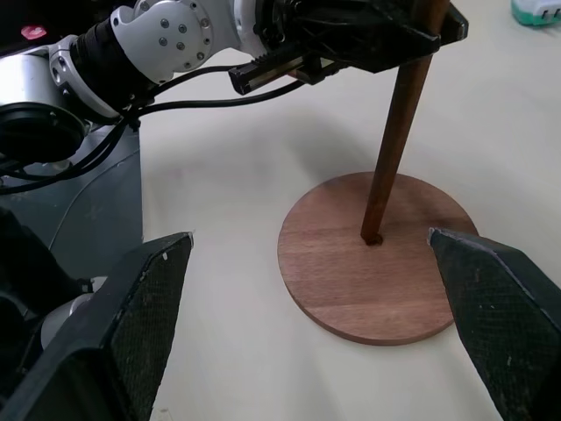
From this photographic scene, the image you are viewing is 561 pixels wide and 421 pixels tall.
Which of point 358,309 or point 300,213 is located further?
point 300,213

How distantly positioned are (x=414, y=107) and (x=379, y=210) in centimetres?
8.2

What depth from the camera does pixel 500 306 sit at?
7.1 centimetres

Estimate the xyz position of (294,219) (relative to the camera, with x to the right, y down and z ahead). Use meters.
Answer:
(0.014, 0.007, 0.276)

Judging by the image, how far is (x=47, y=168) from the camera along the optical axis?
0.283 metres

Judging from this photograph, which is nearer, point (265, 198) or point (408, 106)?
point (408, 106)

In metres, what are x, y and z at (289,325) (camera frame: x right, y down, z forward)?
(0.009, 0.078, 0.234)

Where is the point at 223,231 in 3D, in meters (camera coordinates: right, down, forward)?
(-0.044, 0.018, 0.291)

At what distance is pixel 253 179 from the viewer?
325 millimetres

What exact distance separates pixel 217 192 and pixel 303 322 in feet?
0.478

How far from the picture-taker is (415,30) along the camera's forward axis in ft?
0.406

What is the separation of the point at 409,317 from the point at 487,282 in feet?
0.502

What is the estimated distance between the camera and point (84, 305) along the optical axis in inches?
2.55

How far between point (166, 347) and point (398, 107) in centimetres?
13.7

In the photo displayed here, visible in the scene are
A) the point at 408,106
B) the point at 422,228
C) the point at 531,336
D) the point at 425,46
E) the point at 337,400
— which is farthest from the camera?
the point at 422,228

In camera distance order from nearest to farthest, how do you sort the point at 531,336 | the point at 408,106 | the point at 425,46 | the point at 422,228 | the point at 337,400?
1. the point at 531,336
2. the point at 425,46
3. the point at 408,106
4. the point at 337,400
5. the point at 422,228

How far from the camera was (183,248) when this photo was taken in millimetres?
95

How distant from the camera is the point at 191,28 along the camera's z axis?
233mm

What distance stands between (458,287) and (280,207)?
0.709ft

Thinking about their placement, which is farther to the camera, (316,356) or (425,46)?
(316,356)

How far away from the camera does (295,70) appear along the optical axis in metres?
0.196

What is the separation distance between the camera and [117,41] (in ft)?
0.774

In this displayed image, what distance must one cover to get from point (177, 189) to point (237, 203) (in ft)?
0.217
